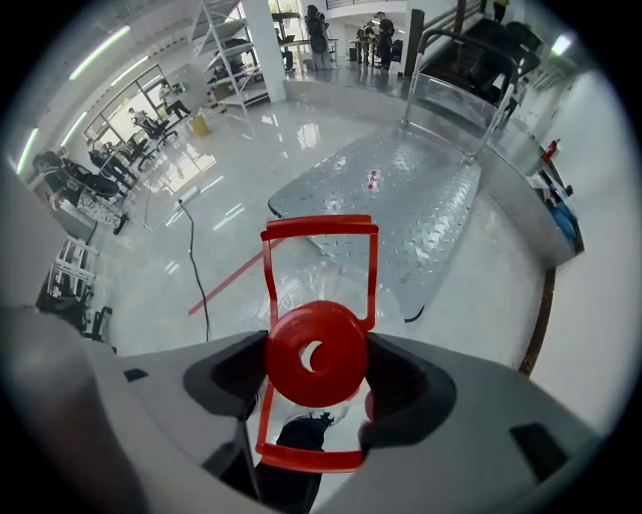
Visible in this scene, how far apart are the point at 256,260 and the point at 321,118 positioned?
1.473 meters

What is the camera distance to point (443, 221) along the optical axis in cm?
44.7

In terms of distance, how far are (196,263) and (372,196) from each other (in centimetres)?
91.4

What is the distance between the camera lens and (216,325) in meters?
0.568

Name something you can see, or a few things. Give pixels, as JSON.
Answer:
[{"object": "red carrying handle", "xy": [318, 228]}, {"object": "red cap", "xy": [314, 353]}]

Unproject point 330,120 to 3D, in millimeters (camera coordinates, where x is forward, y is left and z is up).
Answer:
(1114, -102, 1284)

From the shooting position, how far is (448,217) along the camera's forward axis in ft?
1.480

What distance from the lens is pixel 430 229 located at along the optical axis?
1.449 feet

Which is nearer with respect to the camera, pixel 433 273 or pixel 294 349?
pixel 294 349

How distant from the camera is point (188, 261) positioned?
2.306 ft

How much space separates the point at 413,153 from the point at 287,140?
955mm

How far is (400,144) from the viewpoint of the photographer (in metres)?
0.640

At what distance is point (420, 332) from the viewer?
488 millimetres

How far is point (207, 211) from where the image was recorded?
2.706 feet

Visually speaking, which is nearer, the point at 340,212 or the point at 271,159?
the point at 340,212

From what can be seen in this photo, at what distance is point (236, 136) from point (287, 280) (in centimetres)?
170.5

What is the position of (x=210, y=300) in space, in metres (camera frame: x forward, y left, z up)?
(0.611, 0.511, -0.190)

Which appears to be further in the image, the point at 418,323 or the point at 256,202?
the point at 256,202
